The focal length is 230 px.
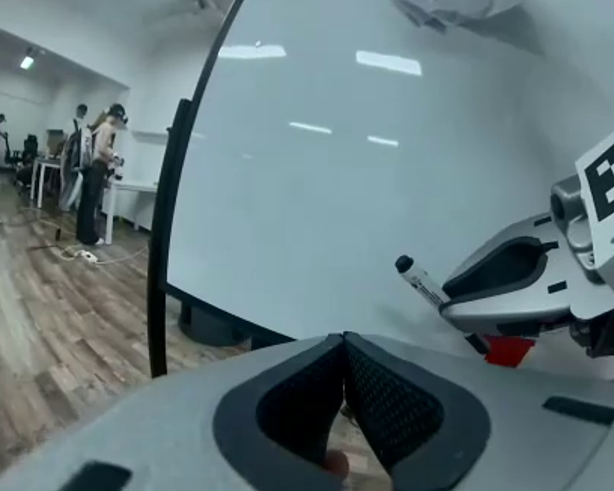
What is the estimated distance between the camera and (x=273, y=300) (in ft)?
1.049

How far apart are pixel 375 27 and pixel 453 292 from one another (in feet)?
1.160

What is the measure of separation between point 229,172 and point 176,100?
3295 millimetres

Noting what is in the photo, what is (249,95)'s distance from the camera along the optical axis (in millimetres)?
292

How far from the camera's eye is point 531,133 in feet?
0.610

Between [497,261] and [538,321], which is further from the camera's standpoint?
[497,261]

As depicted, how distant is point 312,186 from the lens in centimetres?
28.2

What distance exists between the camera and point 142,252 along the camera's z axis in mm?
2433

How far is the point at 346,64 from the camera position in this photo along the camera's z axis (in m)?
0.245

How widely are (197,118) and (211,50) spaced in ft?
0.430

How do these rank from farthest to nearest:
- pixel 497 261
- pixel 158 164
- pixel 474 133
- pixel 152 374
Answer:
pixel 158 164
pixel 152 374
pixel 474 133
pixel 497 261

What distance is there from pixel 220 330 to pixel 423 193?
5.340 ft

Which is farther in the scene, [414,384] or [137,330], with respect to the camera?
[137,330]

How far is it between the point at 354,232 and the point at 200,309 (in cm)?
27.7

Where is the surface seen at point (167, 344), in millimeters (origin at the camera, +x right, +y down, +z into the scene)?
(-893, 638, 1327)

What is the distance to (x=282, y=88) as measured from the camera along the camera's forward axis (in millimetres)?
276

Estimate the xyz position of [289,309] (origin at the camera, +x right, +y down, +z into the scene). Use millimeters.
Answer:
(-25, 89, 314)

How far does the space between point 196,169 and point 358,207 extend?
0.843 ft

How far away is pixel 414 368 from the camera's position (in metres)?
0.072

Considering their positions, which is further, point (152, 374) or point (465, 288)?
point (152, 374)

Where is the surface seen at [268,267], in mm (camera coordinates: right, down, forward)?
(-53, 30, 315)

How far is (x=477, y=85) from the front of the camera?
0.653ft

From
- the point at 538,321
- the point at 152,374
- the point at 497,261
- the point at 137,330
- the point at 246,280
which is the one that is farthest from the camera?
the point at 137,330
